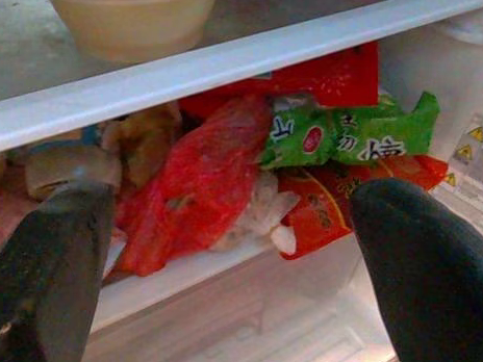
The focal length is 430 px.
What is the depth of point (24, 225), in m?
0.073
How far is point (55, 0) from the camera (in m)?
0.200
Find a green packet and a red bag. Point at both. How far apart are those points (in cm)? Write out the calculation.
Green packet: at (308, 135), depth: about 35.0 cm
Red bag: at (197, 197), depth: about 33.5 cm
Offset across the image: about 10.4 cm
Depth offset = 35.0 - 33.5 = 1.5 cm
Total distance = sqrt(offset across the image^2 + depth offset^2) = sqrt(10.4^2 + 1.5^2) = 10.5 cm
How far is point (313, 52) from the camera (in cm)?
23.6
